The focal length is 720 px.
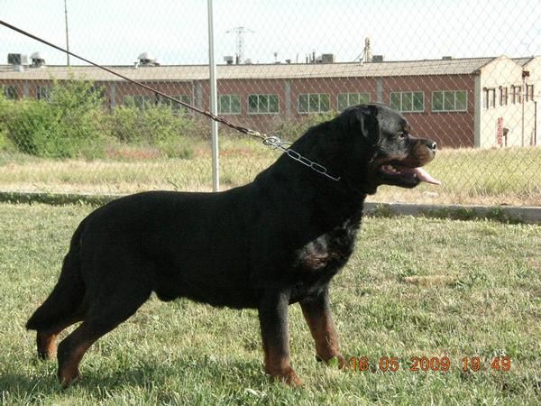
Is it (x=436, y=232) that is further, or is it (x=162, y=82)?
(x=162, y=82)

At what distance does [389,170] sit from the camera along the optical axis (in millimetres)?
3682

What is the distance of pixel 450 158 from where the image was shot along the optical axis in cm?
864

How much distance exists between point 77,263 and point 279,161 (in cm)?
120

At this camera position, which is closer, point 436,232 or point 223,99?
point 436,232

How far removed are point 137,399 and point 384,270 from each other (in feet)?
9.68

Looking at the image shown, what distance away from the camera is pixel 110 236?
12.0 ft

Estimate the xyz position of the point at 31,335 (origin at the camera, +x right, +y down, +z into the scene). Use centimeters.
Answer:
(-146, 81, 442)

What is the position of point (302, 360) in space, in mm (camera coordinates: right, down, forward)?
(171, 841, 3869)

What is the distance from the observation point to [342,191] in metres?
3.60

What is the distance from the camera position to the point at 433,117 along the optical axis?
13.2 meters

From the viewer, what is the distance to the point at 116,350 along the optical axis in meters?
4.13

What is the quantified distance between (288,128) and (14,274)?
19.1 ft

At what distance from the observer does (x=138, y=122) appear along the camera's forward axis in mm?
11203

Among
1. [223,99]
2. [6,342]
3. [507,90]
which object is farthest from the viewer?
[223,99]

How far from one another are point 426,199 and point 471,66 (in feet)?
10.4

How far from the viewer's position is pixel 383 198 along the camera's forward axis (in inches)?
341

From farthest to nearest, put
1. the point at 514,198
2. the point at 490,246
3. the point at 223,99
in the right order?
the point at 223,99
the point at 514,198
the point at 490,246

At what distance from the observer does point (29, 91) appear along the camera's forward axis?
16.0 m

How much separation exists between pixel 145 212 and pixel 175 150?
697 cm

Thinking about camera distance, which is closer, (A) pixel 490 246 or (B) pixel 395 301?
(B) pixel 395 301

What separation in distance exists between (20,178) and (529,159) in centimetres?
776

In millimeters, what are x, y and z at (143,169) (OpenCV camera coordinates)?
(-1848, -493, 10562)
